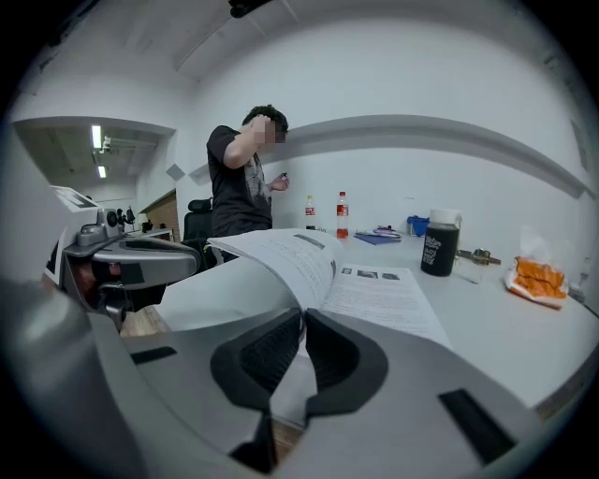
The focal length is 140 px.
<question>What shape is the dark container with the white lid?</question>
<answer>Roughly cylindrical.</answer>
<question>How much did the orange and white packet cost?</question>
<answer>Can't tell from the photo.</answer>
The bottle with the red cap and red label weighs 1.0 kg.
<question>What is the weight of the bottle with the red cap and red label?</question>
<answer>The bottle with the red cap and red label weighs 1.0 kg.</answer>
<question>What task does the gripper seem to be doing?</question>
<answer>It seems to be handling or turning the pages of an open book on the table.</answer>
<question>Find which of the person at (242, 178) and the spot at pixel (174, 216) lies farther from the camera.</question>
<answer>The spot at pixel (174, 216).</answer>
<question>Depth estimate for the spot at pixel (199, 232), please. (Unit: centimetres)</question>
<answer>135.7 centimeters.</answer>
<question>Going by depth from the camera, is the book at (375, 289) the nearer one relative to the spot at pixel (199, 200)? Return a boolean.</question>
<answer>True</answer>
